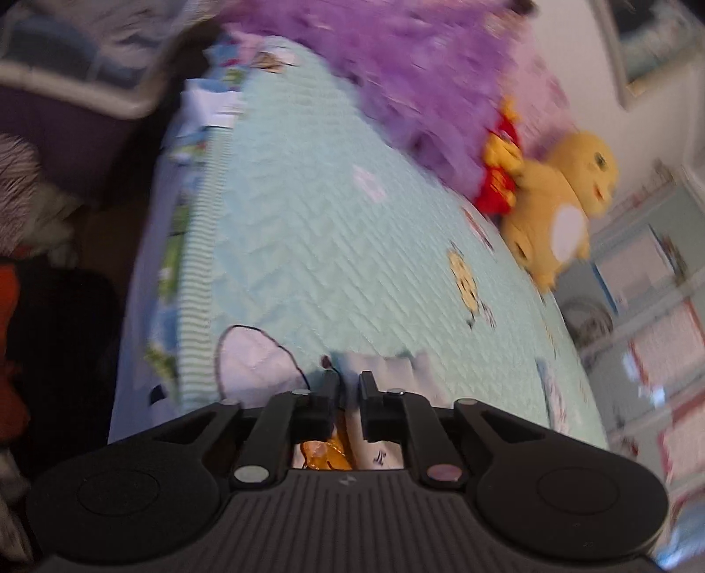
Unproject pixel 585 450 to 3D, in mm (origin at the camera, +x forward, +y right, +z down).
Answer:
(56, 56, 36)

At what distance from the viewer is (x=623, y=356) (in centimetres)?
164.3

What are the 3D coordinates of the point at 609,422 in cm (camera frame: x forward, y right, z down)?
(161.3, 182.8, 85.6)

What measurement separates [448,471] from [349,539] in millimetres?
26

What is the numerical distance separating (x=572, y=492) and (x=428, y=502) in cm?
3.0

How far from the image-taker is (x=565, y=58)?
28.76 inches

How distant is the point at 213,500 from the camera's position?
0.164 ft

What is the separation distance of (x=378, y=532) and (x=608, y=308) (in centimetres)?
252.8

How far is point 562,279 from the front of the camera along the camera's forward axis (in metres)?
2.043

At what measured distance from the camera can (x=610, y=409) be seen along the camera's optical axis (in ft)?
5.355

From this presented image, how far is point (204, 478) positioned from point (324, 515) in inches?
1.01

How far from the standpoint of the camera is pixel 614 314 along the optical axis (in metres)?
1.738

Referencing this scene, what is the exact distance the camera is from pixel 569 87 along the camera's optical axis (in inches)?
32.05

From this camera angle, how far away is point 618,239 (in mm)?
1729

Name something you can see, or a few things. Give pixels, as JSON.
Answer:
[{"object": "purple ruffled pillow", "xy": [419, 79]}, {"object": "yellow plush toy", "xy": [558, 211]}, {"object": "storage bin", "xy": [75, 75]}]
